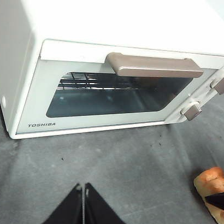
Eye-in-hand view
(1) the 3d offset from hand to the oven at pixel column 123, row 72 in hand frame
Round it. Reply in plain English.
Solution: Relative to the gripper's fingertips, the oven at pixel column 123, row 72 is positioned 4 centimeters right, 4 centimeters up and 16 centimeters forward.
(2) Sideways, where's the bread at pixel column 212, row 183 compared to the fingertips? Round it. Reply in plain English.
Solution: Compared with the fingertips, the bread at pixel column 212, row 183 sits off to the side by 22 centimeters right.
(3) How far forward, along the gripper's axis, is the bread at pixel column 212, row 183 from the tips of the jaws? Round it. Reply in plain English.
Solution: The gripper's remaining advance to be level with the bread at pixel column 212, row 183 is 27 centimeters.
